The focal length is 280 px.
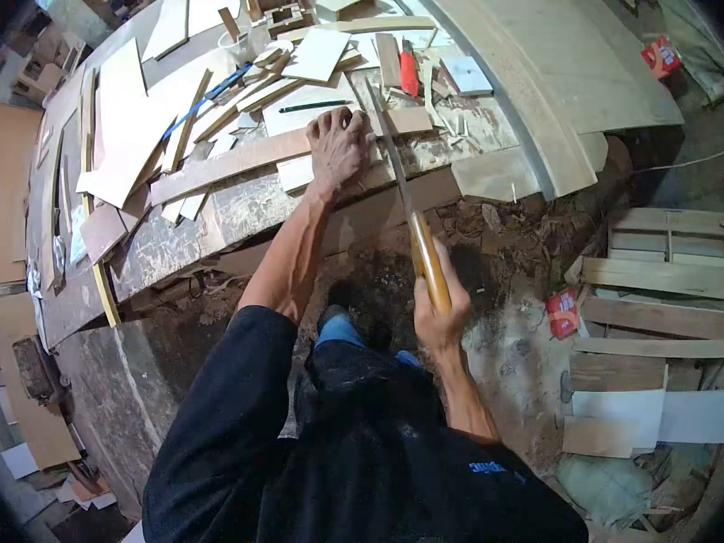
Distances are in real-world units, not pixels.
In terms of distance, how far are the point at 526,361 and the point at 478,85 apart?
57.56 inches

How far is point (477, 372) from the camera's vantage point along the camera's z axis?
4.481 feet

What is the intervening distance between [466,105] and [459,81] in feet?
0.188

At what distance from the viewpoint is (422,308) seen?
33.9cm

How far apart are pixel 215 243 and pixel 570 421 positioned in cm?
239.0

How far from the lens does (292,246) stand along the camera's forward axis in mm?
322

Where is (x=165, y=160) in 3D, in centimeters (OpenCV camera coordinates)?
(-40.5, -22.8, 43.3)

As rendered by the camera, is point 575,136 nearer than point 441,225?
Yes

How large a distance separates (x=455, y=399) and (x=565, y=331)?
1.463 m

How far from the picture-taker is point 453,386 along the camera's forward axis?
1.117ft

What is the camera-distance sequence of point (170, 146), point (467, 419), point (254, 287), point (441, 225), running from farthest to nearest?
point (441, 225), point (170, 146), point (467, 419), point (254, 287)

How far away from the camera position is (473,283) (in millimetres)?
1359

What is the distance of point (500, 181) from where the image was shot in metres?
0.458

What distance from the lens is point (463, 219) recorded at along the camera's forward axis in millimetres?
1330

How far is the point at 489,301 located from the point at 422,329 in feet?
3.846

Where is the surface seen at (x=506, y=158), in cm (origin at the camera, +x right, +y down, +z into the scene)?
(28.2, -22.0, 45.9)

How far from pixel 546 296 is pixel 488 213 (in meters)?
0.609

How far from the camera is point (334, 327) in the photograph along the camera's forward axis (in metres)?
0.764

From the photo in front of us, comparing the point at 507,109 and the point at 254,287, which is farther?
the point at 507,109

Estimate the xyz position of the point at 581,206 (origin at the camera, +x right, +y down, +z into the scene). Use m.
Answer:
(1.378, -0.405, 1.307)

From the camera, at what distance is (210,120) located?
1.465 feet

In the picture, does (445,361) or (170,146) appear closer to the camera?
(445,361)

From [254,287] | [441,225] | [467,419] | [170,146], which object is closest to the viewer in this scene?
[254,287]
